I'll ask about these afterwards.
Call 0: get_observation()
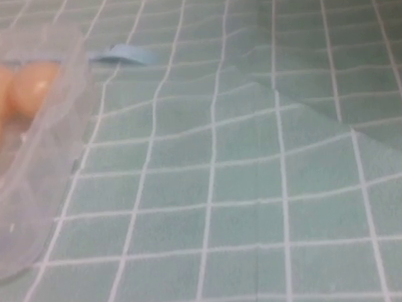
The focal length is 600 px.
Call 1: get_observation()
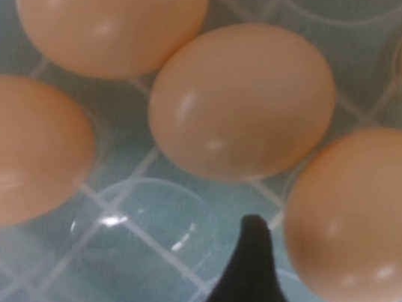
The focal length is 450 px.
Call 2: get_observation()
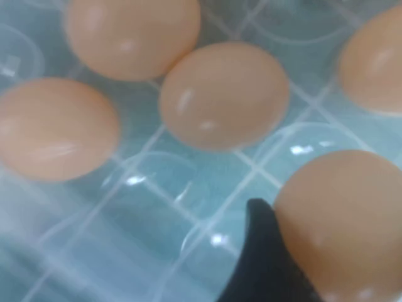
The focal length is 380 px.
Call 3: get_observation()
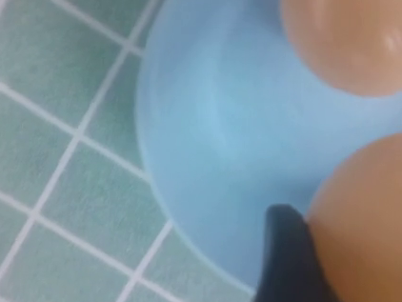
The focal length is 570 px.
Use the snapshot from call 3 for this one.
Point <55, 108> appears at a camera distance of 8.7 inches.
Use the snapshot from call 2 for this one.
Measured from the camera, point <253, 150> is 7.3 inches away.
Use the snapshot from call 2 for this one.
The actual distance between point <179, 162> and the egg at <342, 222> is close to 3.8 inches.
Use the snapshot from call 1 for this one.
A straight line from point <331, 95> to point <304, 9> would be 1.7 inches long.
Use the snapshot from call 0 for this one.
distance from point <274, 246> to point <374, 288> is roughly 2.4 inches
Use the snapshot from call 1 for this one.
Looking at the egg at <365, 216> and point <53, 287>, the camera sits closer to the egg at <365, 216>.
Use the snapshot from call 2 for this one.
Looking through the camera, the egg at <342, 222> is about 4.1 inches away.
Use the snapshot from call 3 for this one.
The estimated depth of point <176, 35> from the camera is 6.7 inches.
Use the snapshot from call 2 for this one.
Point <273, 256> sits 3.2 inches from the camera.
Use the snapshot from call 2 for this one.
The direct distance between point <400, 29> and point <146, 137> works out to 4.5 inches.
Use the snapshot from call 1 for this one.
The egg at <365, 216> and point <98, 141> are 3.7 inches apart.
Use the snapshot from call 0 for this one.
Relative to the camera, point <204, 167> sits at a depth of 16.0 inches.
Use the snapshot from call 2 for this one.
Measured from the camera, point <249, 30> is 7.0 inches away.
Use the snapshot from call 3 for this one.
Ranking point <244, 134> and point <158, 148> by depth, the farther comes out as point <244, 134>.
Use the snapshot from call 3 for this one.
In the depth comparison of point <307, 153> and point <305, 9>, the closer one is point <305, 9>.
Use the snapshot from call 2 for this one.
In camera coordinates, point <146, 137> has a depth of 7.3 inches.
